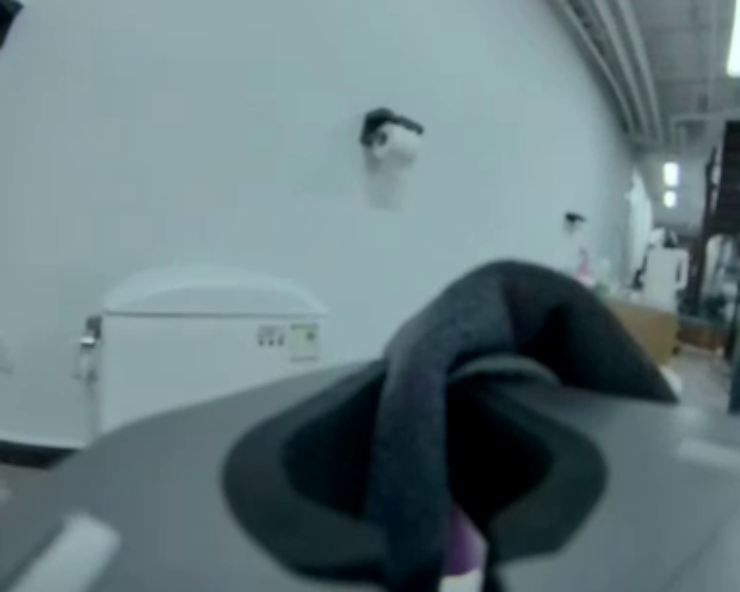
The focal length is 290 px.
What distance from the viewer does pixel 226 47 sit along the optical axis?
0.496m

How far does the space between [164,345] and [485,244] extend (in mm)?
1227

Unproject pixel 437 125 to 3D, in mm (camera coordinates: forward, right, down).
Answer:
(902, 236, -602)

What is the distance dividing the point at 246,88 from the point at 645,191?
628.2cm

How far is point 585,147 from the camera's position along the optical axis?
1.777 metres

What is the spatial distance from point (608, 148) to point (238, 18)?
11.193 feet

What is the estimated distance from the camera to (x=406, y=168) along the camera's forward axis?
2.911 feet

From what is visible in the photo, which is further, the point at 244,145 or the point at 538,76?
the point at 538,76

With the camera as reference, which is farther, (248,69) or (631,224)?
(631,224)

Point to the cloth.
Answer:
[431, 400]

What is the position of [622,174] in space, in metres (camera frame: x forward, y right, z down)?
(2.739, 3.259, -1.391)

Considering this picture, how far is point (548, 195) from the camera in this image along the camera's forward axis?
1.526 metres

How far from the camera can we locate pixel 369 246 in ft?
2.967

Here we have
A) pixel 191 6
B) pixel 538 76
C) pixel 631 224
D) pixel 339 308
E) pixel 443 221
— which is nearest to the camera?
pixel 191 6

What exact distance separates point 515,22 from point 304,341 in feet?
5.732

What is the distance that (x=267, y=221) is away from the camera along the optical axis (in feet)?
2.337

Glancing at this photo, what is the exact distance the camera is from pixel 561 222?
5.713ft

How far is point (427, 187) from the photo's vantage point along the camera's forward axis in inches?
38.02
